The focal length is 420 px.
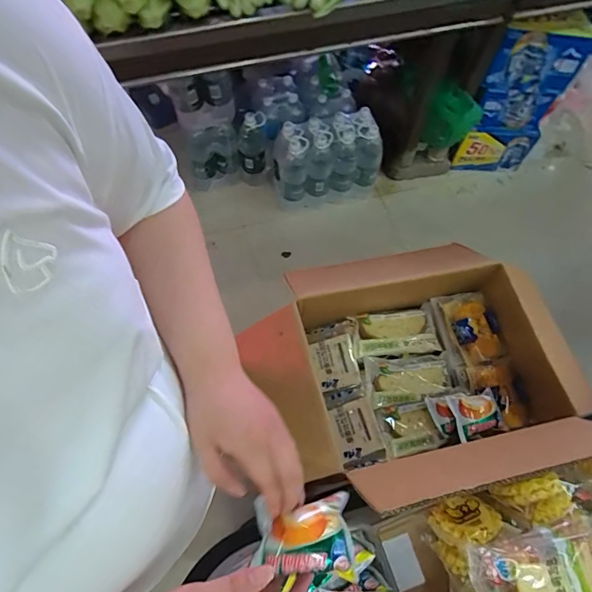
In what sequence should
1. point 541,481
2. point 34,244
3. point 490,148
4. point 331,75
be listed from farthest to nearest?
point 490,148
point 331,75
point 541,481
point 34,244

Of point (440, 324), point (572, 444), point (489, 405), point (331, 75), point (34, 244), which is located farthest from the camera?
point (331, 75)

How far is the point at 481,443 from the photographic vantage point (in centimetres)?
66.2

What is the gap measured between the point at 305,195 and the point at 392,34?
687mm

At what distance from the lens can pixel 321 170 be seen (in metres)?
1.684

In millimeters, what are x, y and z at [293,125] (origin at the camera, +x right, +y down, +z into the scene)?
(-10, -630, 1594)

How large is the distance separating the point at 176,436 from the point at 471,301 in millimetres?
670

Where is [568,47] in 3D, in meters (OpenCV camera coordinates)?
(0.886, -0.803, 1.411)

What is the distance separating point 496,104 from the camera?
1642mm

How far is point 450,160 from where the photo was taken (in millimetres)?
1906

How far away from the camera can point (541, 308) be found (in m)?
0.861

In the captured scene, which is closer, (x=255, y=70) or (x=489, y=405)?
(x=489, y=405)

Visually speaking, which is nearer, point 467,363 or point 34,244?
point 34,244

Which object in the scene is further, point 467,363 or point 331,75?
point 331,75

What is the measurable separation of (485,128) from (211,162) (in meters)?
1.118

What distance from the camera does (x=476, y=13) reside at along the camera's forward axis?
1.133 m

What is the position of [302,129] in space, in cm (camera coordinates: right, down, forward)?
(2.4, -61.7, 159.5)

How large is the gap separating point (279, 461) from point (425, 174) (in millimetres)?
1880

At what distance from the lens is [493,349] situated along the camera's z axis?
2.649 ft

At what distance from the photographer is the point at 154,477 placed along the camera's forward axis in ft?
1.203

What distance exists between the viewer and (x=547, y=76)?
150.9 cm

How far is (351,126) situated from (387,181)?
1.274 feet

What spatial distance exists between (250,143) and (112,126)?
1510 mm
